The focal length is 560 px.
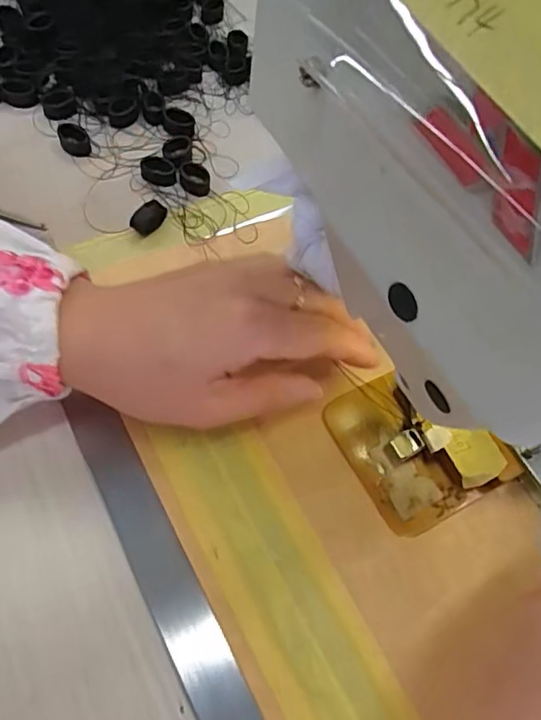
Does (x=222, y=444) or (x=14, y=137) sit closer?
(x=222, y=444)

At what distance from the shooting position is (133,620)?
9.13 inches

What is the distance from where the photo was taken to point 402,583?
0.246 m

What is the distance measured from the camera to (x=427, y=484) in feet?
0.876

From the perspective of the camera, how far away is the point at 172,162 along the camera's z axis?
0.328m

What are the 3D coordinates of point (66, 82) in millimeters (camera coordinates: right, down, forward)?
(-130, -177, 349)

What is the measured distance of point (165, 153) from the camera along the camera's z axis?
32.9cm

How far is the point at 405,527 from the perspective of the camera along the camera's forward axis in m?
0.257

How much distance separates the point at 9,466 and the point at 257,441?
4.42 inches

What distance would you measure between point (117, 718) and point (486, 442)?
19.2 centimetres

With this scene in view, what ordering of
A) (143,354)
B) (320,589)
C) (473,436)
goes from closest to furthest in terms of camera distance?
(143,354), (320,589), (473,436)

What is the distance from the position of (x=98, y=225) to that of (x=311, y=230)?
150mm

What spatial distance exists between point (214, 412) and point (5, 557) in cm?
10.5

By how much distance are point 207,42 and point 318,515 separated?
1.083 ft

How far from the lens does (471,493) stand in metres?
0.268

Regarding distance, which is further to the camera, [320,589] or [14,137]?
[14,137]

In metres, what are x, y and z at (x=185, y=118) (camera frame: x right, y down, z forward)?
(-0.053, -0.150, 0.341)

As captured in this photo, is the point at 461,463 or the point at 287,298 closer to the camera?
the point at 287,298

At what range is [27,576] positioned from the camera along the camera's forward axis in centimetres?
23.1

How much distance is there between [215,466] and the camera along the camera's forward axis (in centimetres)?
25.5

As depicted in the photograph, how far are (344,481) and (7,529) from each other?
0.149 m

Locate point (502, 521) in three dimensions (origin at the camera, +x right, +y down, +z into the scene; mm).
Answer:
(109, 76, 265)

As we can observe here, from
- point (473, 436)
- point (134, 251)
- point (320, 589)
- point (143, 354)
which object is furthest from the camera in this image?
point (134, 251)
